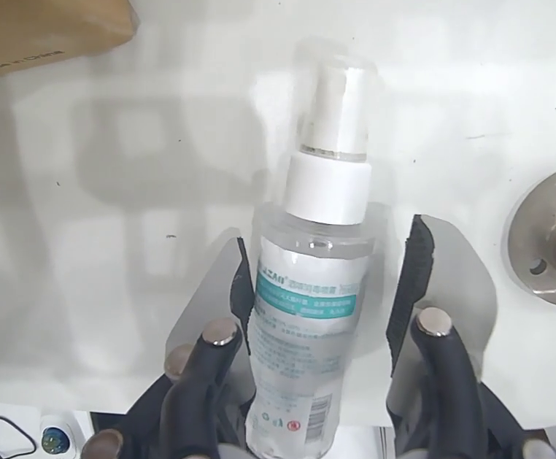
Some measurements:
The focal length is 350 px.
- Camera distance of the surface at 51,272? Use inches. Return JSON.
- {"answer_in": 6.6}
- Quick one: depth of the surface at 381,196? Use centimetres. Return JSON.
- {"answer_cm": 12.9}
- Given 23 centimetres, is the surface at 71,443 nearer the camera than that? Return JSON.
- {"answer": false}
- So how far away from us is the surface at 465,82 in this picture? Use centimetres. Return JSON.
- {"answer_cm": 11.2}
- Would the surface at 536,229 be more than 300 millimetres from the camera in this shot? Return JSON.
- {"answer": false}
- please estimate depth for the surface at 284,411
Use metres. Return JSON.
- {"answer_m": 0.118}
